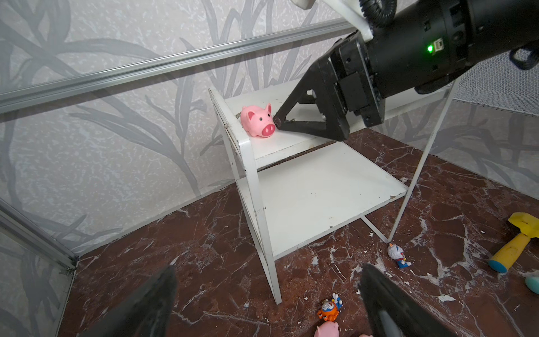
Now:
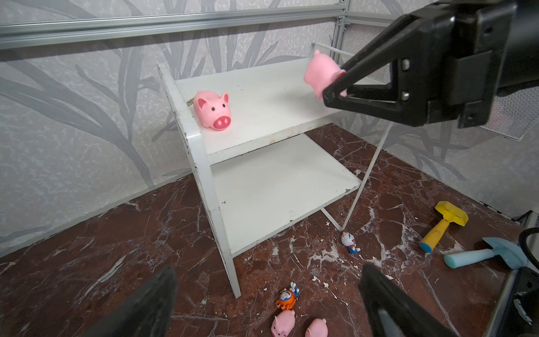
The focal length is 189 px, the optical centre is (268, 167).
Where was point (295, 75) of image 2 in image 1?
hidden
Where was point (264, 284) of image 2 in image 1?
[304, 293]
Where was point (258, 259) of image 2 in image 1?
[298, 268]
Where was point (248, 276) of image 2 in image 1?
[288, 284]
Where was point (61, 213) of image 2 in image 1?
[129, 218]
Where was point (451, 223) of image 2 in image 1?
[533, 239]
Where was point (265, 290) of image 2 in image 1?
[306, 299]
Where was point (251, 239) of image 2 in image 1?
[291, 244]
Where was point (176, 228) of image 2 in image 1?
[220, 233]
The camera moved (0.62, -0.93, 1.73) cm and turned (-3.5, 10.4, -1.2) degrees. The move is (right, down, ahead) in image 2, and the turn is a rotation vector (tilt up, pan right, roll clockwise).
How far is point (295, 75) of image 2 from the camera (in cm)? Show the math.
Match in image 1: hidden, so can't triangulate
Depth ≈ 30.7 cm
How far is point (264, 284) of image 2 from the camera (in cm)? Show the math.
Match in image 1: (304, 293)
Lens distortion: small, but non-square pixels can throw off triangulation
Depth ≈ 39.9 cm
